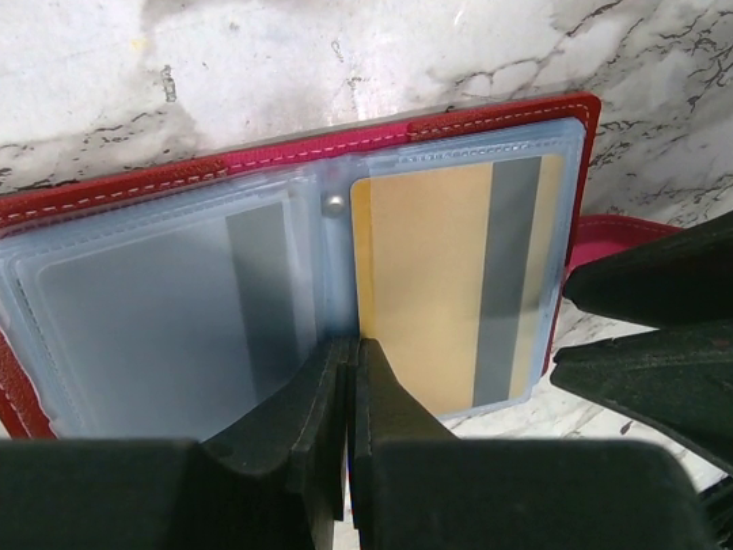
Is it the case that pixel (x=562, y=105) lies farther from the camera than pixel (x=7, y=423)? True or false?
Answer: true
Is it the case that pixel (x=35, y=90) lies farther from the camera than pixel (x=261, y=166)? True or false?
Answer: false
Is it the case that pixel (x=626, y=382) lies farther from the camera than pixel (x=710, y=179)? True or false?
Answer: false
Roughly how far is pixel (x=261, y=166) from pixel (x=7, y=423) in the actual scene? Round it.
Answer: It comes to 3 in.
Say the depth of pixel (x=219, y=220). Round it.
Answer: Roughly 4 in from the viewpoint.
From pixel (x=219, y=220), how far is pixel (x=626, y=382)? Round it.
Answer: I get 4 in.
